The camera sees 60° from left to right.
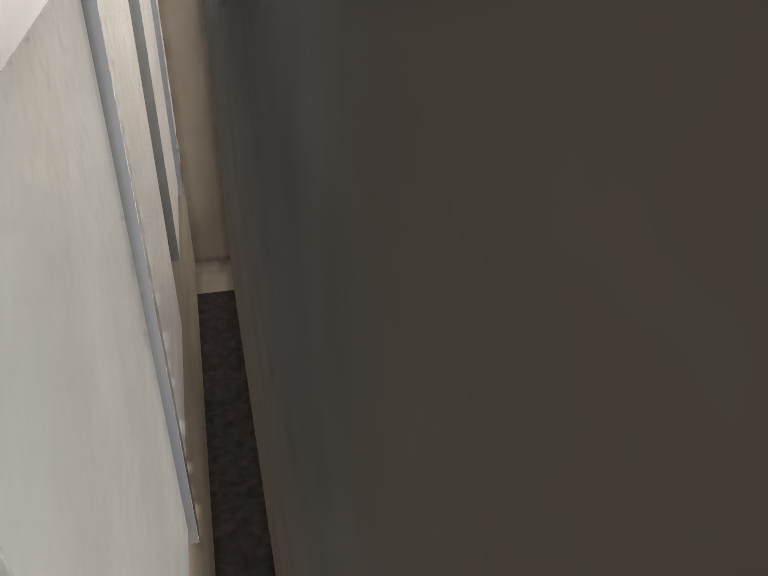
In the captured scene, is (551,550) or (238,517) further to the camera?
(238,517)

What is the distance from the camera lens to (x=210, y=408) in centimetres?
361.6

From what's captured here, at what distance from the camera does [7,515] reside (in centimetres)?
38.6

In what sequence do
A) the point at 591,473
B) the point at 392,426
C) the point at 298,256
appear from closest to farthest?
the point at 591,473 → the point at 392,426 → the point at 298,256

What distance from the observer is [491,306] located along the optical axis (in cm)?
22.0

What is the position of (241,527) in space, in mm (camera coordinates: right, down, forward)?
(-643, 1081, 3009)

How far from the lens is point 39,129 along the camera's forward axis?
1.867 feet

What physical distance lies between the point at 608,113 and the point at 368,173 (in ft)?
0.759

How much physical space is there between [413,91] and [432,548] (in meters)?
0.216

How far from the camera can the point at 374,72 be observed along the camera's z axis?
13.00 inches

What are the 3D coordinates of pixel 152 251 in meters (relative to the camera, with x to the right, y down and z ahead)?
(-0.499, -0.079, 1.437)

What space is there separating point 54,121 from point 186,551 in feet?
3.478

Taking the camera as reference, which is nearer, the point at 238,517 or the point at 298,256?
the point at 298,256

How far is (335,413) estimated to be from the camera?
23.39 inches

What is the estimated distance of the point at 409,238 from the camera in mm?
304

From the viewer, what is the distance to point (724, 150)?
11.4cm

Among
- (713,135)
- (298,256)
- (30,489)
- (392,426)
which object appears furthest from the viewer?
(298,256)

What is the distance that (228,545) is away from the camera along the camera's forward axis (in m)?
2.931

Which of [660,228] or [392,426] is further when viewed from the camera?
[392,426]

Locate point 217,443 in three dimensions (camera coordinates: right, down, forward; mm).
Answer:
(-853, 796, 3413)

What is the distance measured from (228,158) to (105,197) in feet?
5.975

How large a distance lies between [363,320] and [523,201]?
0.813 feet

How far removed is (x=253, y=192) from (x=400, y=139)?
1104mm
